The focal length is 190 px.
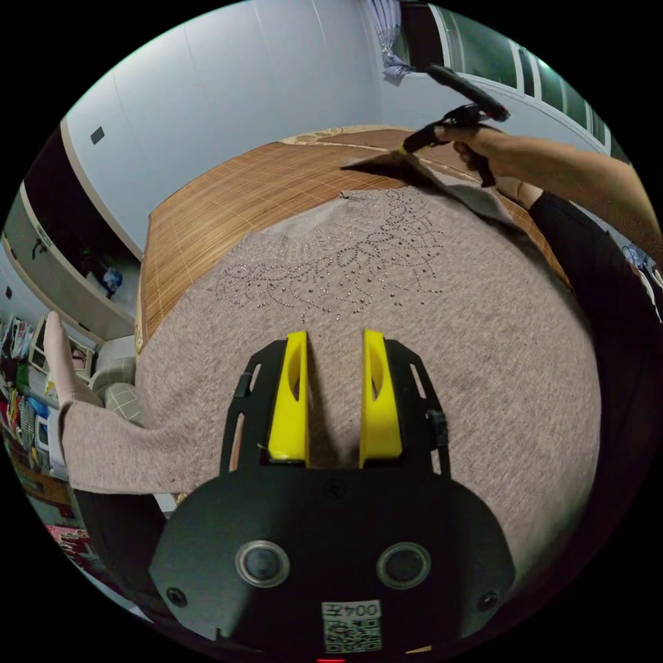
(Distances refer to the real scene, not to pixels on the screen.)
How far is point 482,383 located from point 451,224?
289 millimetres

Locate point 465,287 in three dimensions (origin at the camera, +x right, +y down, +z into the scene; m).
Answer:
(0.181, -0.068, 0.227)

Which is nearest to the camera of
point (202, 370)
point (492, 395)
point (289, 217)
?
point (492, 395)

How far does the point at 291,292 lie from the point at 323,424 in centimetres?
16.6

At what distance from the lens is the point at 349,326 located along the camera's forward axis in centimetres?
22.0

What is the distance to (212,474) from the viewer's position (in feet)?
0.497

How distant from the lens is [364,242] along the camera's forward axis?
27.8cm

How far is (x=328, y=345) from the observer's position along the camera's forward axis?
8.32 inches

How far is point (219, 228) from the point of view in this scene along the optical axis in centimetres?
37.4

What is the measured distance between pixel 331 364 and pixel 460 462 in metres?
0.168

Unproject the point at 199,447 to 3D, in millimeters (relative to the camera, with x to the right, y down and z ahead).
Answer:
(-151, 124, 166)

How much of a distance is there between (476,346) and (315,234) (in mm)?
288

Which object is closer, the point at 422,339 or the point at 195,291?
the point at 422,339

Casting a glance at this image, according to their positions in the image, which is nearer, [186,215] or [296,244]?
[296,244]

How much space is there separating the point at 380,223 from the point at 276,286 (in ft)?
0.681

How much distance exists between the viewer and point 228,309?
0.246m

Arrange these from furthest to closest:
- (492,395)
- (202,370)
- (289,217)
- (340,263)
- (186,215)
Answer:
(186,215), (289,217), (340,263), (202,370), (492,395)

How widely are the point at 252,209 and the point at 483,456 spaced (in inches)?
24.07

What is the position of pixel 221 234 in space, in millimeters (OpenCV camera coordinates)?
(-250, -229, 357)

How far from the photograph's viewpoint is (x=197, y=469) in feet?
0.510

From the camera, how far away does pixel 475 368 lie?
0.181 meters

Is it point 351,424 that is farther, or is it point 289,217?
point 289,217

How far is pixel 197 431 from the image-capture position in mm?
173
